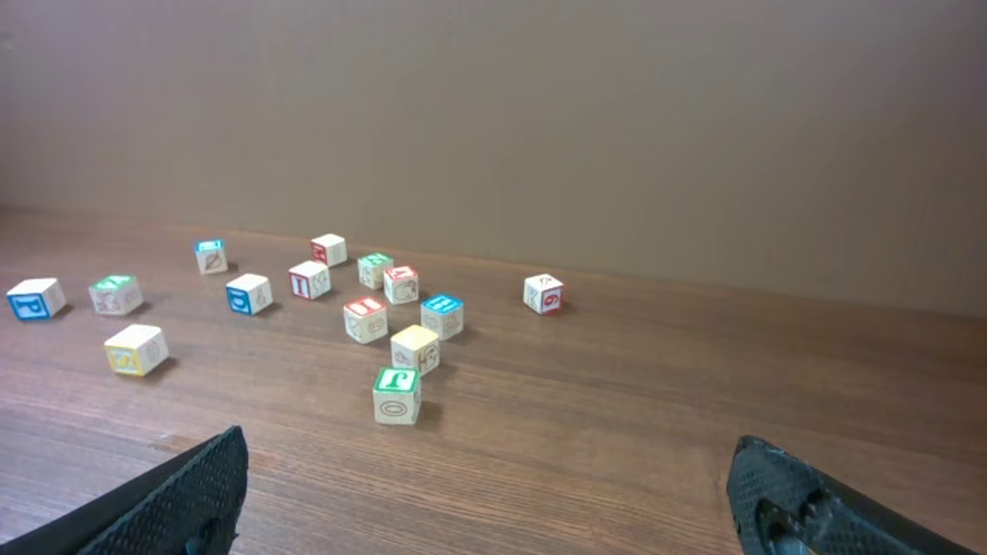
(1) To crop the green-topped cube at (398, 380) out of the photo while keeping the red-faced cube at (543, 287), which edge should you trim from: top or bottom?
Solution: bottom
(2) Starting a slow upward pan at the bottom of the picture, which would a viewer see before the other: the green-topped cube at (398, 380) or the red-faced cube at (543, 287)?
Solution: the green-topped cube
